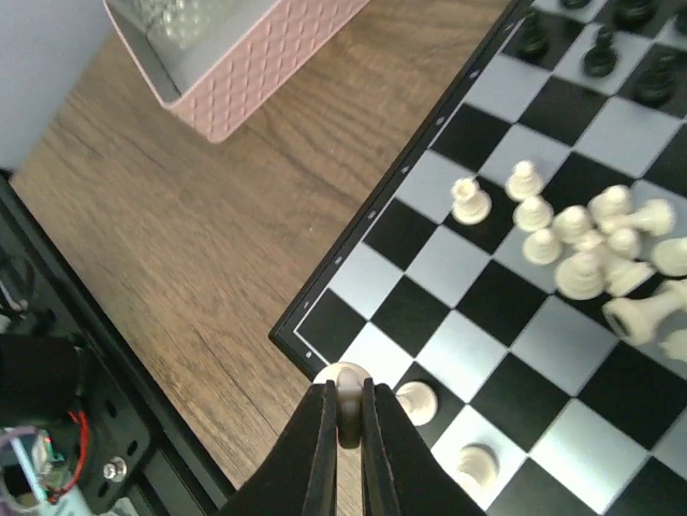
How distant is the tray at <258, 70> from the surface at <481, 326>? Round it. ~0.23 m
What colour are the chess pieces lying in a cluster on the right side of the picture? White
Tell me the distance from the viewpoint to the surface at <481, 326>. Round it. ~0.20 m
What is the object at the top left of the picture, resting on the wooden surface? An open box or basket
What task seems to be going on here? The gripper seems to be setting up white chess pieces on a chessboard.
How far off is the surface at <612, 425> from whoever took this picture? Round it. ~0.17 m
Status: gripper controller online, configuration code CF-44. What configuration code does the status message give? The status message gives the configuration code CF-44.
